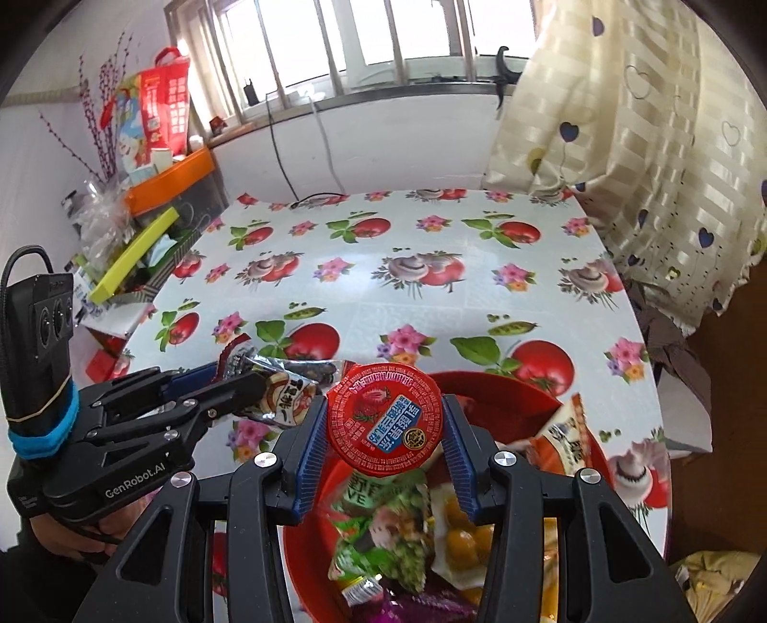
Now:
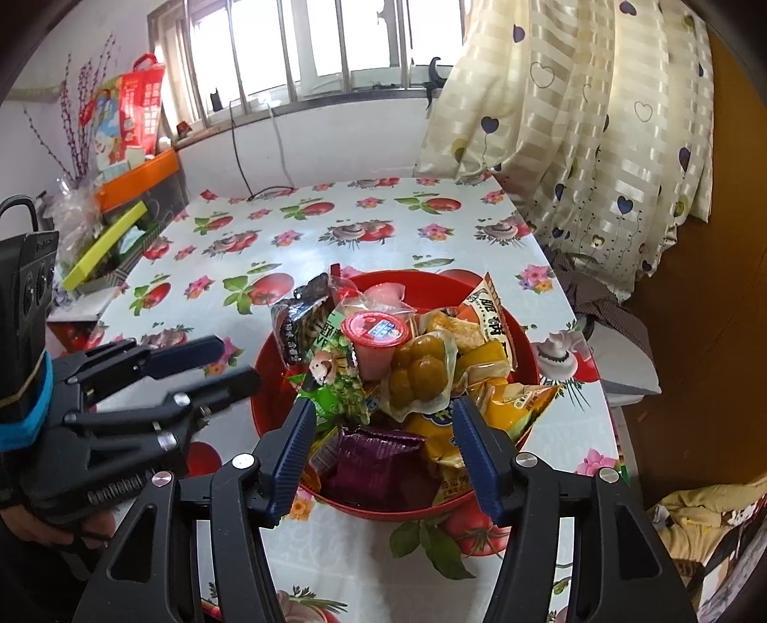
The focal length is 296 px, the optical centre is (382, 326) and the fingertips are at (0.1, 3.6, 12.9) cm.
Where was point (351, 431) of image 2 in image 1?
[396, 597]
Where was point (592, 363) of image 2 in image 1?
[667, 485]
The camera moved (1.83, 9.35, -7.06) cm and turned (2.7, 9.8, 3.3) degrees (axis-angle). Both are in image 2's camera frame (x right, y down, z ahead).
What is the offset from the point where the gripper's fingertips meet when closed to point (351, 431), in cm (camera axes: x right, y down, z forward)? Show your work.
Same point in image 1: (396, 597)
Lens distortion: too large to triangulate
Depth by eye ≈ 17.9 cm
Right of the camera ≈ -2.0 cm
Down from the camera ≈ 6.7 cm
Offset = (right, down, depth) - fingertips = (-2.0, 6.7, 17.9) - (0.1, 3.6, 12.9) = (-2.1, 3.1, 5.0) cm
Between the fingers? no
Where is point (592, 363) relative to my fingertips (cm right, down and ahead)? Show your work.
Same point in image 1: (667, 485)
Lens distortion: too large to triangulate
Depth by eye ≈ 23.6 cm
Right of the camera ≈ 20.7 cm
Down from the camera ≈ 3.6 cm
Offset = (right, down, depth) - fingertips = (20.7, 3.6, 23.6) - (0.1, 3.6, 12.9) = (20.6, 0.0, 10.7) cm
Between the fingers? no
